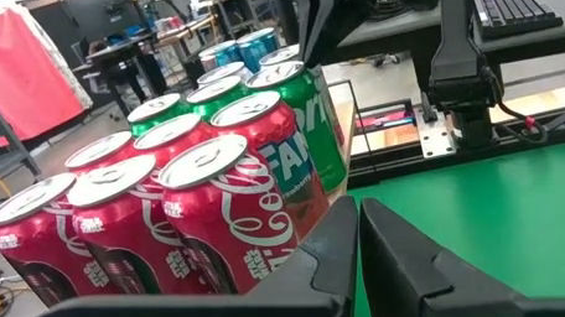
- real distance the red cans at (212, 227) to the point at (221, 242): 0.010 m
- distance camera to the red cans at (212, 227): 0.216 m
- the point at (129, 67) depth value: 3.740 m
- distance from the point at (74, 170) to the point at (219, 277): 0.157 m
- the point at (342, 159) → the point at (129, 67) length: 3.721 m
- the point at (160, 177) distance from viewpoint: 0.233 m
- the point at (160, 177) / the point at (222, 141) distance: 0.041 m
